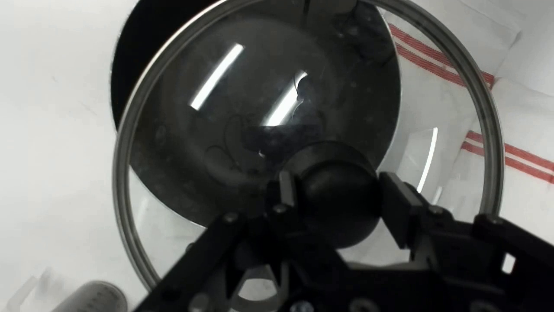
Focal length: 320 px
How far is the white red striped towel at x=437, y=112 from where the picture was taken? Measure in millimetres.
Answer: Maybe 381 millimetres.
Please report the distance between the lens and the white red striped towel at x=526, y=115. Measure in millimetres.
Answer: Approximately 388 millimetres.
